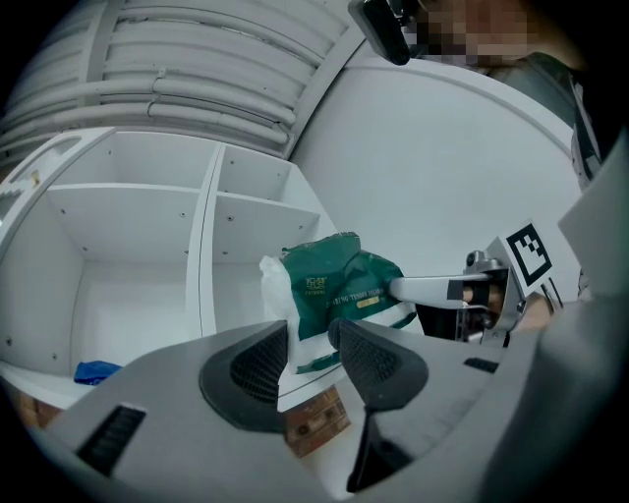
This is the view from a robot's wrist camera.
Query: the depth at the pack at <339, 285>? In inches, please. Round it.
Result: Approx. 5in
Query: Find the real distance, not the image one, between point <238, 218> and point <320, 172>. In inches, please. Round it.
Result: Approx. 31in
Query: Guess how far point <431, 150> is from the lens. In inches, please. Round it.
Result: Approx. 16in
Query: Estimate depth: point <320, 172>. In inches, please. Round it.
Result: Approx. 36in
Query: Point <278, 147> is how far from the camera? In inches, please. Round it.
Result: Approx. 38in
